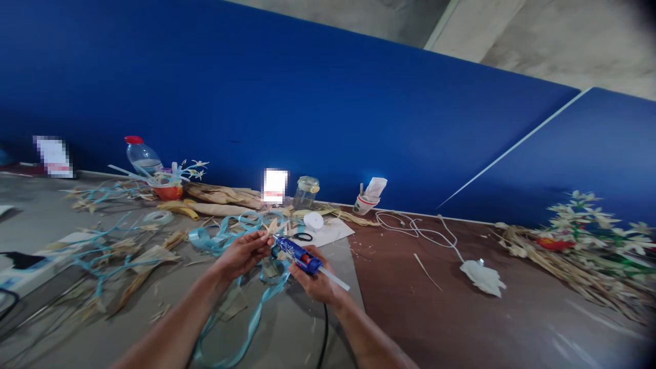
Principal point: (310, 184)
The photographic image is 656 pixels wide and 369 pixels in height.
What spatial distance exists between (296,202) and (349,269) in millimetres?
289

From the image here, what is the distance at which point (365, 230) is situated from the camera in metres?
0.537

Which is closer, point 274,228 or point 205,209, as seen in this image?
point 274,228

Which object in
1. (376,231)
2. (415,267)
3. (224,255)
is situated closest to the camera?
(224,255)

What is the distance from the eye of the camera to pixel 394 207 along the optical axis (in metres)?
0.659

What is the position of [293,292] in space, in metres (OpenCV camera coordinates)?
(-0.034, 0.293, 0.334)

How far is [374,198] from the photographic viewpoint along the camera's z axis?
0.547m

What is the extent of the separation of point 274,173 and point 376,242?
0.423m

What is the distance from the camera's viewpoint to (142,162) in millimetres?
464

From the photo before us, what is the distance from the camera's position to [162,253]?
34.8cm

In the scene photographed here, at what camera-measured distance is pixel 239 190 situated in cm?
55.2

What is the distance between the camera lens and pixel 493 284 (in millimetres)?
420

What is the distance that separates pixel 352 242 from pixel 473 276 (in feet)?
1.080

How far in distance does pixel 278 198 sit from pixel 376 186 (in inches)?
12.87

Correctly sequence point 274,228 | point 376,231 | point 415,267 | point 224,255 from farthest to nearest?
point 376,231, point 415,267, point 274,228, point 224,255

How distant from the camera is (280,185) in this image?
20.97 inches

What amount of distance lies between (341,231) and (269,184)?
0.303 metres

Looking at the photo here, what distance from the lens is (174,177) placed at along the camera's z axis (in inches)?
17.54

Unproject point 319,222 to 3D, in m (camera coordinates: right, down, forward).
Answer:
(0.031, 0.154, 0.503)

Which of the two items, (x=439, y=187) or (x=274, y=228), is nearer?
(x=274, y=228)

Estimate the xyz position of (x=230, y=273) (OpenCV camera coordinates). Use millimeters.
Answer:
(-139, 206, 285)

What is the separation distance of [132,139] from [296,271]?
596mm
